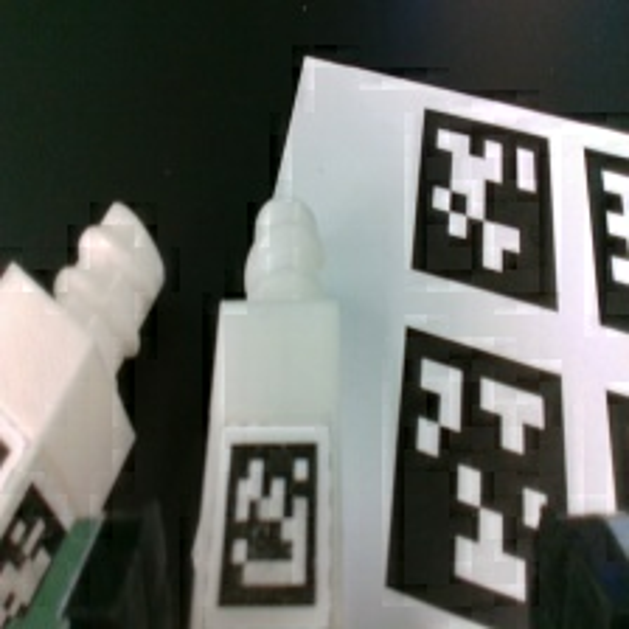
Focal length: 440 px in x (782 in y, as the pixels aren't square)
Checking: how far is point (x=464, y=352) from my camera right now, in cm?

14.2

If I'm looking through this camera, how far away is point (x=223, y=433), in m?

0.102

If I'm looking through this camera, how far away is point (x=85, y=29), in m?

0.202

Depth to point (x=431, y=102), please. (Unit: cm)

18.2

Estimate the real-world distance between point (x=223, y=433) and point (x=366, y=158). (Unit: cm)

9.4

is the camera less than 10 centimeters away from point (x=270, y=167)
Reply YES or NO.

NO

